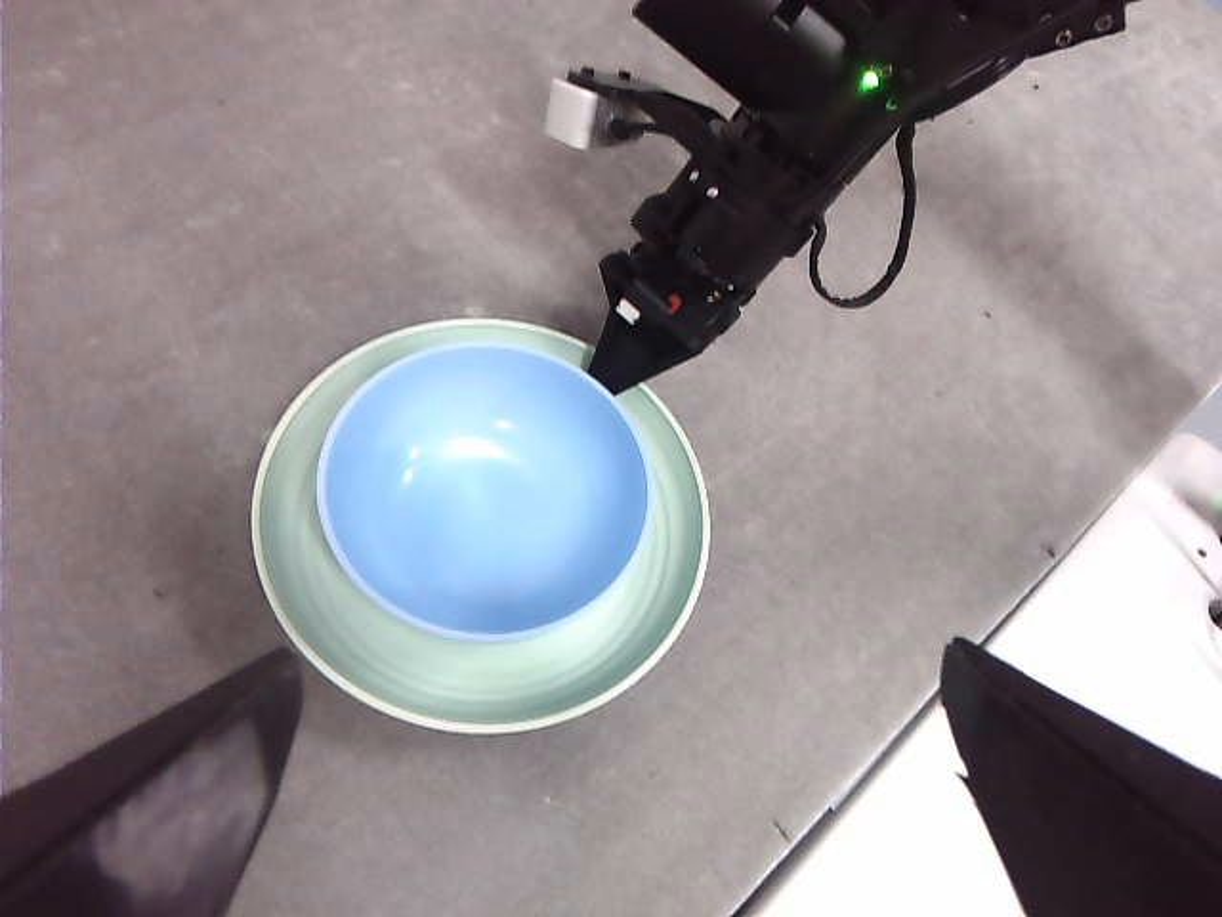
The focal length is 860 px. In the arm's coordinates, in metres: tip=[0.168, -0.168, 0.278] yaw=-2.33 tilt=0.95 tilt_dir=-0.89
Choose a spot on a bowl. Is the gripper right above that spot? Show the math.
Bowl: pixel (485, 486)
Going straight down, the gripper lands at: (513, 900)
Offset right in the image: about -0.026 m
Offset up in the image: about 0.168 m
Image right, in the arm's axes = (cos(yaw), sin(yaw)) = (cos(-2.33), sin(-2.33)) = (-0.688, -0.725)
Image up, in the arm's axes = (-sin(yaw), cos(yaw)) = (0.725, -0.688)
Move = offset right * image right + offset up * image up = -0.026 * (-0.688, -0.725) + 0.168 * (0.725, -0.688) = (0.140, -0.097) m
New position = tip + move = (0.168, -0.168) + (0.140, -0.097) = (0.308, -0.265) m
Distance to move = sqrt(0.140^2 + (-0.097)^2) = 0.170 m
Lined up (within 0.02 m)? 0.170 >= 0.02, so no
